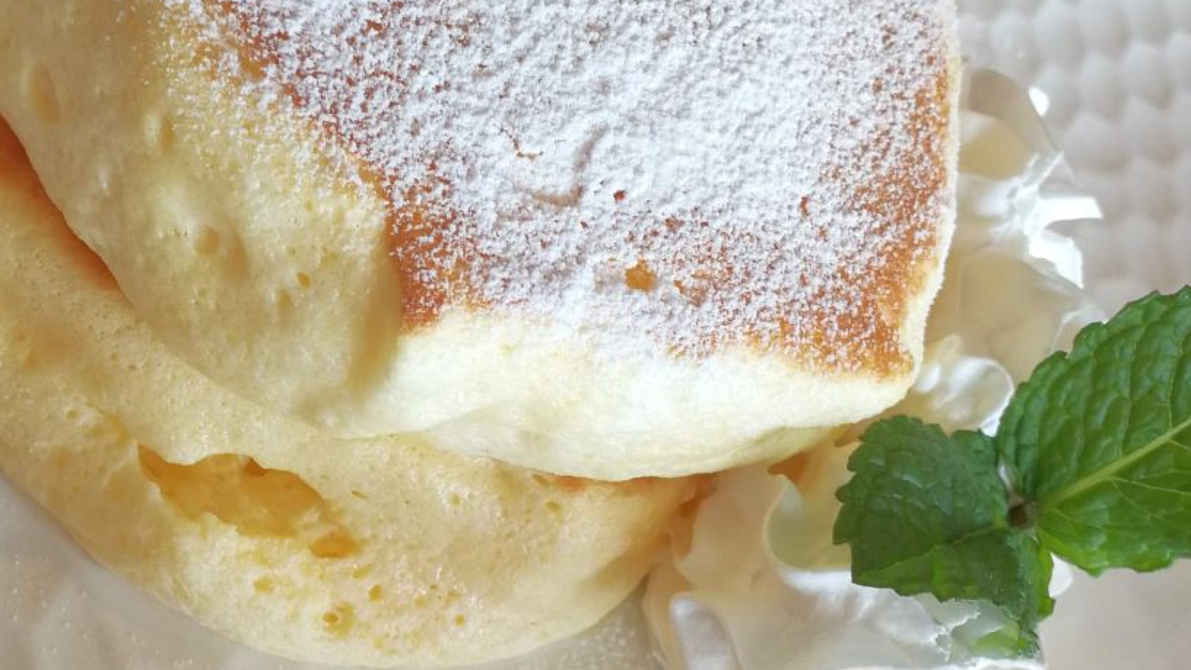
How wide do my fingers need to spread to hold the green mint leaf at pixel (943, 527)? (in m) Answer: Best guess: 0.018 m.
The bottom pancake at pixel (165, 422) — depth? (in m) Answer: I'd estimate 0.290 m.
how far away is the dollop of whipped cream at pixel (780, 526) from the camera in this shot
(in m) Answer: Somewhere near 0.302 m.
